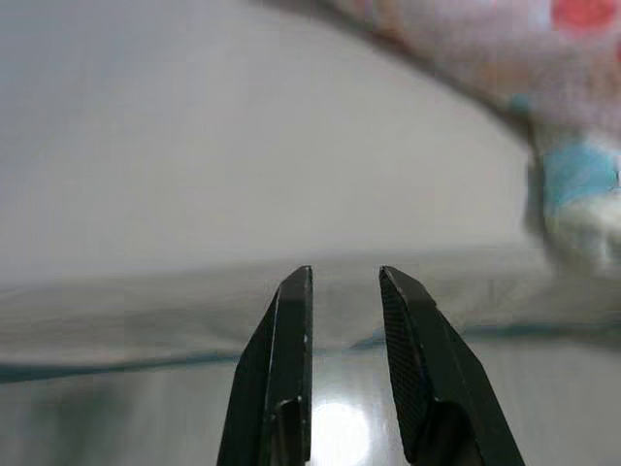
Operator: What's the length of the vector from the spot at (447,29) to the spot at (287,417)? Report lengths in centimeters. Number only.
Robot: 48.4
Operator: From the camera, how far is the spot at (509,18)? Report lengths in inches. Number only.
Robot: 16.3
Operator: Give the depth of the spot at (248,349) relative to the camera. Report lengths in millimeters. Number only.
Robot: 78
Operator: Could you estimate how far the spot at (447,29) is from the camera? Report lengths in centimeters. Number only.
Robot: 44.3
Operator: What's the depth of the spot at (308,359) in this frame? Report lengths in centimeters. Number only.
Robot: 7.7
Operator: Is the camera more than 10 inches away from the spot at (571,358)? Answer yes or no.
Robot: yes
